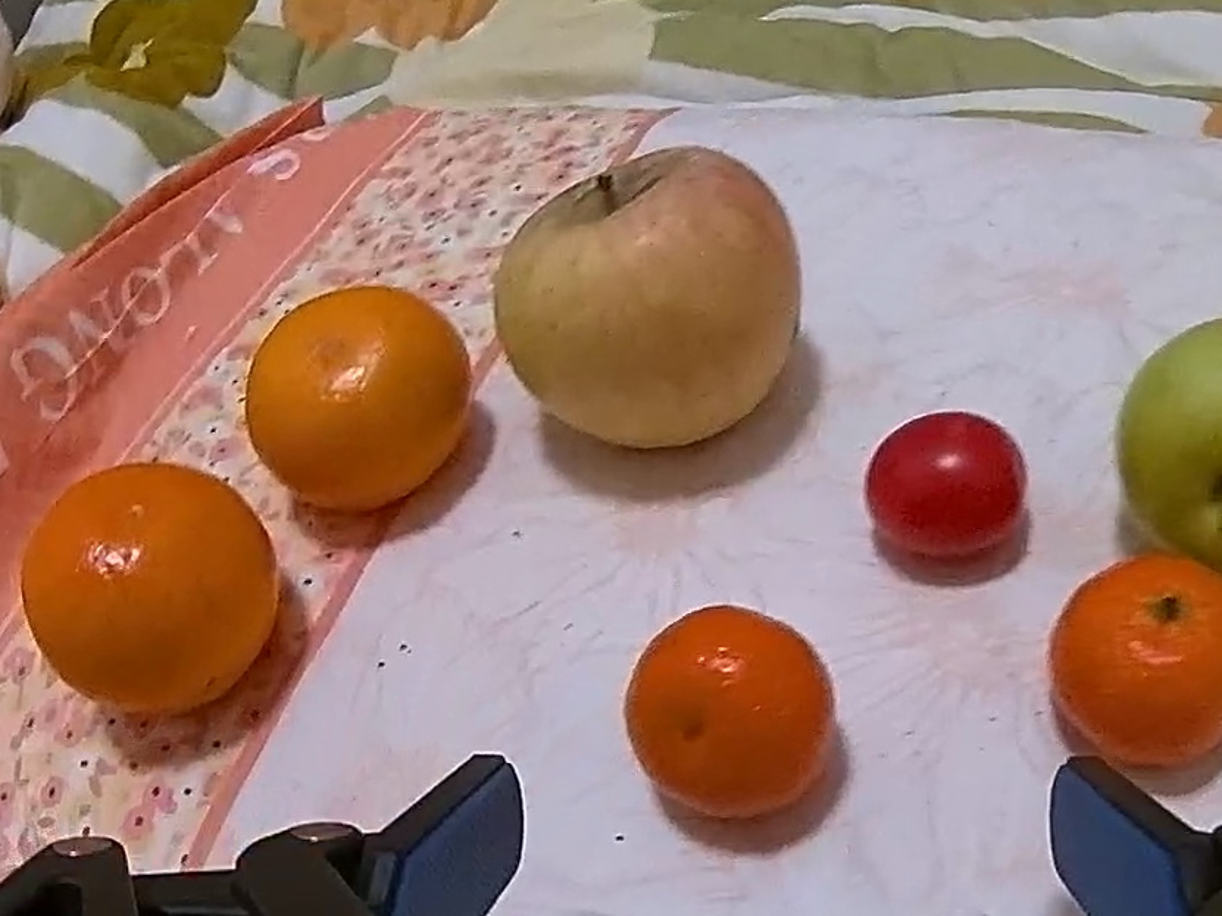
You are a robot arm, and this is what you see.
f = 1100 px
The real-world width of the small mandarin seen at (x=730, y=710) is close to 4 centimeters.
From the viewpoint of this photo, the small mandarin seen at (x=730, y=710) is 18 centimeters away.
